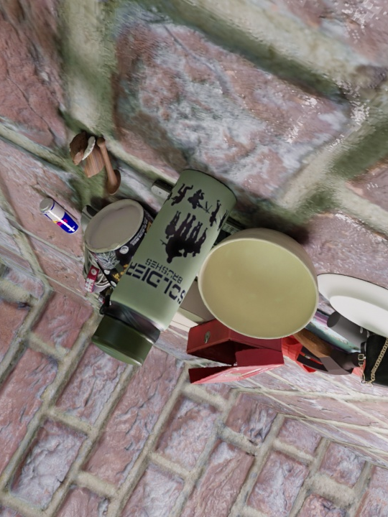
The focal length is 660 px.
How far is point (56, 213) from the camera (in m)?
1.289
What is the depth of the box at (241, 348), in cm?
122.3
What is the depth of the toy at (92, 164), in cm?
85.5
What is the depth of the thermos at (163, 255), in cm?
76.7
